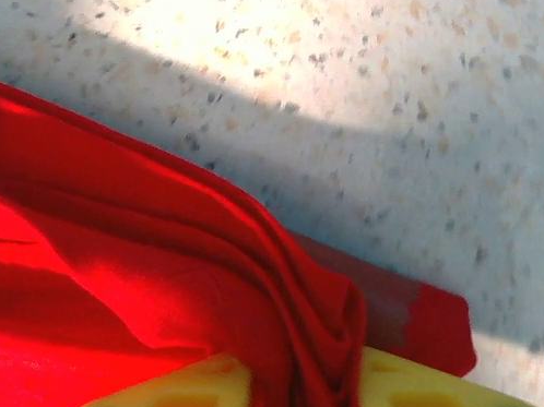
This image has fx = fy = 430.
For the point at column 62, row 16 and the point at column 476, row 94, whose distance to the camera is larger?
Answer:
point at column 62, row 16
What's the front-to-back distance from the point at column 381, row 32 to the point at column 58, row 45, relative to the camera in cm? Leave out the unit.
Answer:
3
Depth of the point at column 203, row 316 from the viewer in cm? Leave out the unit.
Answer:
8
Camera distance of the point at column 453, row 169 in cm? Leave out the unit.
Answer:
9
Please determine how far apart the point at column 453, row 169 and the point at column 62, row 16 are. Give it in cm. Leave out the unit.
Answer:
11
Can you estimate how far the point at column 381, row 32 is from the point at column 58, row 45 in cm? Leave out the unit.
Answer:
9
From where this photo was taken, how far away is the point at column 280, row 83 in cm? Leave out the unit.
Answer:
10
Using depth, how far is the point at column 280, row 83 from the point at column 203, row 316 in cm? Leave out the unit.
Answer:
6
